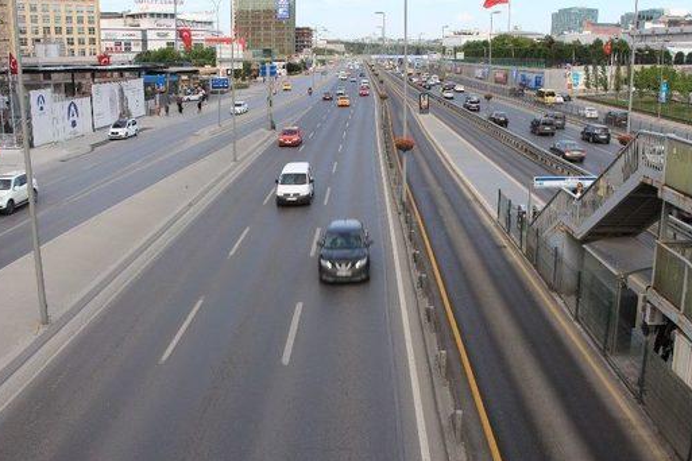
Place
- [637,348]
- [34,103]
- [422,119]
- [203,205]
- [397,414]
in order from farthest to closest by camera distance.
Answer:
1. [422,119]
2. [34,103]
3. [203,205]
4. [637,348]
5. [397,414]

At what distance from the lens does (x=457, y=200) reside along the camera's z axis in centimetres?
3515

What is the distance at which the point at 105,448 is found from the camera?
12388mm

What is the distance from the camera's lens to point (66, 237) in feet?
87.2

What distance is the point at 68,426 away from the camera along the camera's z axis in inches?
518

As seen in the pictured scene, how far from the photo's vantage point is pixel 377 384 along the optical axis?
48.1 feet

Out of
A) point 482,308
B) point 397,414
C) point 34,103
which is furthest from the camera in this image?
point 34,103

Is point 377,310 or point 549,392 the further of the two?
point 377,310

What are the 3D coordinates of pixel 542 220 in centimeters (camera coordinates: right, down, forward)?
(668, -34, 2449)

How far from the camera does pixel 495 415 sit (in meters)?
13.6

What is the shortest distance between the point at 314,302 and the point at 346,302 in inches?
32.7

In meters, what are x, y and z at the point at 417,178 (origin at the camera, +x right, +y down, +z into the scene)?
(4.12, -2.99, 41.76)

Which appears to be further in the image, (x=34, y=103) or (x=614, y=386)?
(x=34, y=103)

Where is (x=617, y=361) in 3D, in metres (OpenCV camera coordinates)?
(6.01, 2.91, 16.02)

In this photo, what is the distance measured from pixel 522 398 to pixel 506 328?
3.96m

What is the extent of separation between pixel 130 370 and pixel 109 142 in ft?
160

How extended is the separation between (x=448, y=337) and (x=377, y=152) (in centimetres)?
3434

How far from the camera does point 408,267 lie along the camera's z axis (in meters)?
22.9

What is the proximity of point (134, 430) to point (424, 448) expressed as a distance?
199 inches

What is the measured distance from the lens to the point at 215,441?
1256 cm

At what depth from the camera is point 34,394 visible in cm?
1455

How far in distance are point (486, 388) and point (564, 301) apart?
651cm

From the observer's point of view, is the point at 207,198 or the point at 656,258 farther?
the point at 207,198
